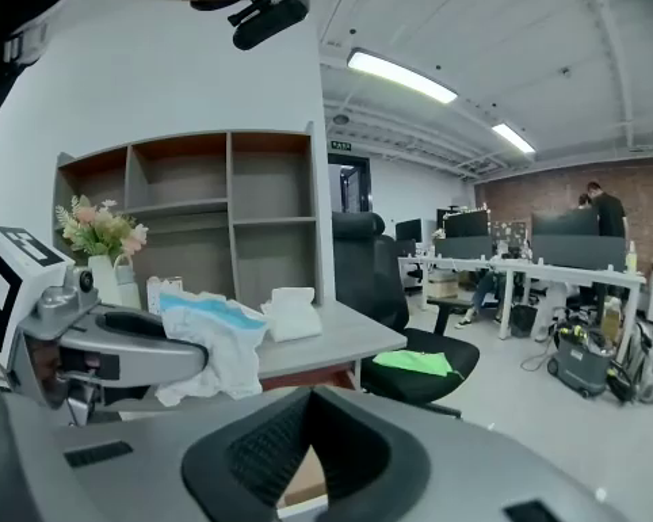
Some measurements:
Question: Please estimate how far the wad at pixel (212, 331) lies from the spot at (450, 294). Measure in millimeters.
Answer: 3199 millimeters

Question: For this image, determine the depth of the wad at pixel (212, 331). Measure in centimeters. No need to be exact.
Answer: 13 centimeters

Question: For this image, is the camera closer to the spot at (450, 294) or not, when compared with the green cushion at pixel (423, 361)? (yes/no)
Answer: no

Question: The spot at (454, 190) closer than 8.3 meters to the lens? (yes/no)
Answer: yes

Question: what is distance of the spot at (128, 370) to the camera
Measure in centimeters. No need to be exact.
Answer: 8 centimeters

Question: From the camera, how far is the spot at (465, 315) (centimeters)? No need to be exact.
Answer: 241 centimeters

